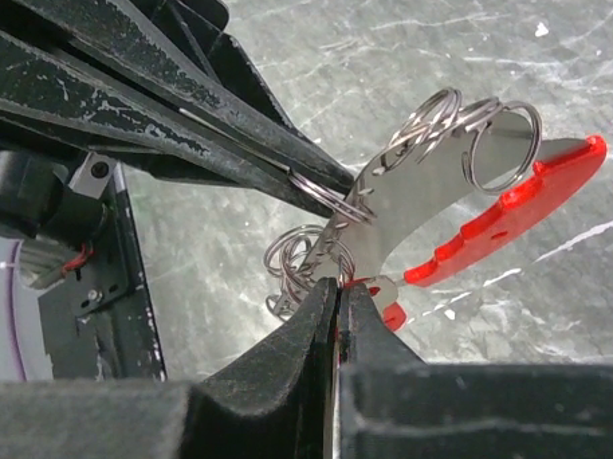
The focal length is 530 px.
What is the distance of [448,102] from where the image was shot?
12.6 cm

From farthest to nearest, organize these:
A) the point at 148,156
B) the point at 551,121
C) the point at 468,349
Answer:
the point at 551,121 > the point at 468,349 > the point at 148,156

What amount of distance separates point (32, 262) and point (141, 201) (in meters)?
0.13

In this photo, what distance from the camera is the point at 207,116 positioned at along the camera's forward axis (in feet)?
0.40

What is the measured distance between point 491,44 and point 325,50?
165mm

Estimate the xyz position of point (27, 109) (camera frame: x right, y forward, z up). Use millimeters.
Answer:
(-61, 122, 26)

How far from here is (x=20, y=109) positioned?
0.402ft

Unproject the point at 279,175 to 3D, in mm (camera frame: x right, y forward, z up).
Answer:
(-6, 126, 13)

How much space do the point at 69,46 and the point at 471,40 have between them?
41.9cm

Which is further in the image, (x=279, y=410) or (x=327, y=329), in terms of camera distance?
(x=327, y=329)

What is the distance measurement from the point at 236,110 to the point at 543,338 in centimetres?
32.5

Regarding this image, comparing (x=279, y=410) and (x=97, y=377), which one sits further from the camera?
(x=97, y=377)

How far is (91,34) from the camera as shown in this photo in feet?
0.39

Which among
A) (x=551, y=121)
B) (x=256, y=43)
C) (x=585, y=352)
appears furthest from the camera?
(x=256, y=43)

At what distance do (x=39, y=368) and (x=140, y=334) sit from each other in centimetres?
11.9

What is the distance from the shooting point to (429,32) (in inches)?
19.11

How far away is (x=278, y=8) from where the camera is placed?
1.889 feet

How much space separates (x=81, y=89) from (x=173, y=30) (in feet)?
0.14

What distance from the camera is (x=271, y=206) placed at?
500 mm

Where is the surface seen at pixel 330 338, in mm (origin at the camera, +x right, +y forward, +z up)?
(5, 101, -21)

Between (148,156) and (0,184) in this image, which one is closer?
(148,156)

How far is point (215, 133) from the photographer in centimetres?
12.5

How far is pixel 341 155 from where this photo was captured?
1.591 feet
